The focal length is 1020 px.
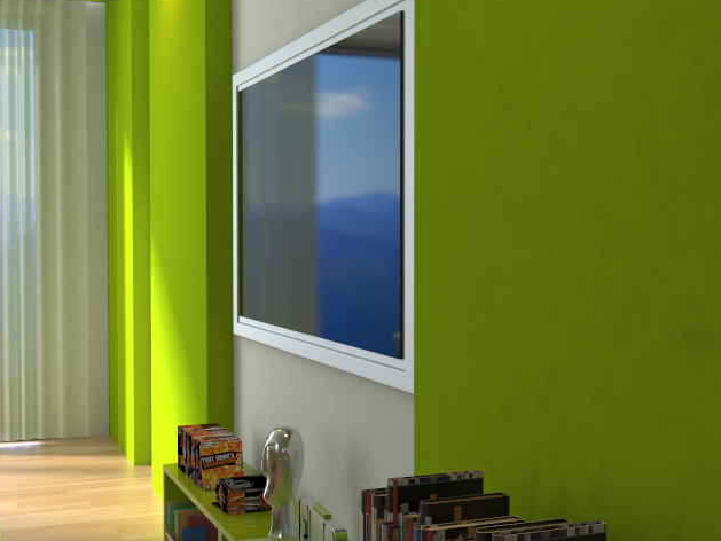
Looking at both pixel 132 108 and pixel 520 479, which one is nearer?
pixel 520 479

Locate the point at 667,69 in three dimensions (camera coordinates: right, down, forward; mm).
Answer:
(408, -267, 1359)

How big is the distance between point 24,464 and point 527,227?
4.28 meters

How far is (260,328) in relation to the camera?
3.38 m

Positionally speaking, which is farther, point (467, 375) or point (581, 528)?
point (467, 375)

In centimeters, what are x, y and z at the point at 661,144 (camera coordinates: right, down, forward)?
(40, -17, 137)

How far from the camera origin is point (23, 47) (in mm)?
5704

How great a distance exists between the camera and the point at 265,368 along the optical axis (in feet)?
11.3

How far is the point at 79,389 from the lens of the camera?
5.90m

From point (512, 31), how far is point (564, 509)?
790mm

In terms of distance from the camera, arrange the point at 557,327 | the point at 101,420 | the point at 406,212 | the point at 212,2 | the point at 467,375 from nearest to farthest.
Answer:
the point at 557,327 < the point at 467,375 < the point at 406,212 < the point at 212,2 < the point at 101,420

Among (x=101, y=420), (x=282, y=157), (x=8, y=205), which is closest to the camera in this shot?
(x=282, y=157)

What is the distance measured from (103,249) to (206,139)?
253cm

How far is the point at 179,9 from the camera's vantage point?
413 cm

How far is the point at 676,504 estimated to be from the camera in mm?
1355

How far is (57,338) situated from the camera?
19.2 feet

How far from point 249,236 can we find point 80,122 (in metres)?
2.78

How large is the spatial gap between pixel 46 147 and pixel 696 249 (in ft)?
16.6

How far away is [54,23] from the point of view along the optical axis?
579cm

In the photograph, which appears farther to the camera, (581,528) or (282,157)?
(282,157)

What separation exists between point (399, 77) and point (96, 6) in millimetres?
4190

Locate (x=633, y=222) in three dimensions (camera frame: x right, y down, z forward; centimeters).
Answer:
(38, -7, 143)

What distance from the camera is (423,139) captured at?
6.72ft
